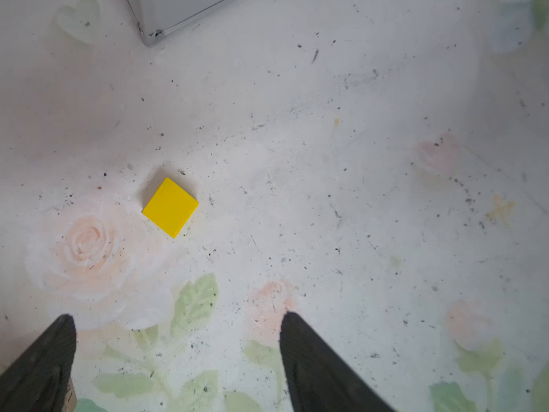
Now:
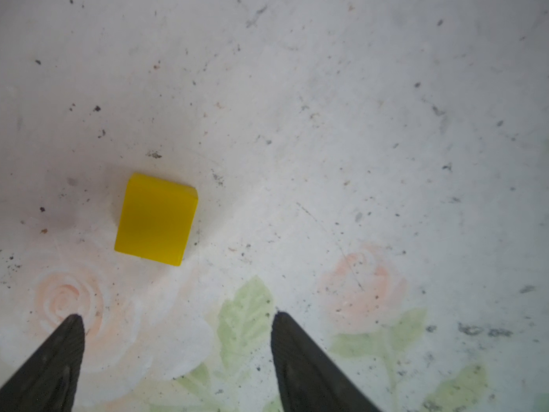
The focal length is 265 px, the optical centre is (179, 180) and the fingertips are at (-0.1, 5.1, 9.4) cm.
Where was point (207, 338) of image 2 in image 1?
[166, 306]
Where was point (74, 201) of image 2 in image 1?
[125, 178]
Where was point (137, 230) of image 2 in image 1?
[155, 210]
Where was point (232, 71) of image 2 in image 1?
[237, 147]
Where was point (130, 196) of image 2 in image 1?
[161, 188]
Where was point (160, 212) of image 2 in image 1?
[175, 201]
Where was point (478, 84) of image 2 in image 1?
[359, 209]
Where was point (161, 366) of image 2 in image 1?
[128, 315]
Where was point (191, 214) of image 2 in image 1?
[189, 215]
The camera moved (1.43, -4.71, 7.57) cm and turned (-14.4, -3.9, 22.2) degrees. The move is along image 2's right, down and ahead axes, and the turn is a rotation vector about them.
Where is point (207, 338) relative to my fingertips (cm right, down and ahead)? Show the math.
Same point in image 1: (166, 306)
Lens distortion: small
Without the rotation = (166, 306) rotated by (14.4, 3.9, -22.2) degrees = (217, 226)
Shift in y = 226 - 338 = -112 px
Pixels from centre = 226 - 180 = 46 px
Depth = (focal length * move down - pixels from centre * move ahead) / shift = (265 * (-4.71) - 46 * 7.57) / (-112) = (-1248.15 - 348.22) / (-112) = -1596.37 / (-112) = 14.3 cm
Right of the camera ≈ 1.5 cm
Down from the camera ≈ 8.0 cm
From the fingertips = (right, down, depth) - fingertips = (1.5, 8.0, 14.3) - (-0.1, 5.1, 9.4) = (1.6, 2.9, 4.9) cm
Would the fingertips close on that exact spot? no
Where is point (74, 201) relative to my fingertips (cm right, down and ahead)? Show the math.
Same point in image 1: (125, 178)
Lens distortion: small
Without the rotation = (125, 178) rotated by (14.4, 3.9, -22.2) degrees = (133, 130)
Shift in y = 130 - 201 = -71 px
Pixels from centre = 130 - 180 = -50 px
Depth = (focal length * move down - pixels from centre * move ahead) / shift = (265 * (-4.71) - (-50) * 7.57) / (-71) = (-1248.15 - (-378.5)) / (-71) = -869.65 / (-71) = 12.2 cm
Right of the camera = (x - centre x) * depth / focal length = (74 - 179) * 12.2 / 265 = -4.8 cm
Down from the camera = (y - centre y) * depth / focal length = (201 - 180) * 12.2 / 265 = 1.0 cm
From the fingertips = (right, down, depth) - fingertips = (-4.8, 1.0, 12.2) - (-0.1, 5.1, 9.4) = (-4.7, -4.1, 2.8) cm
Would the fingertips close on that exact spot? no
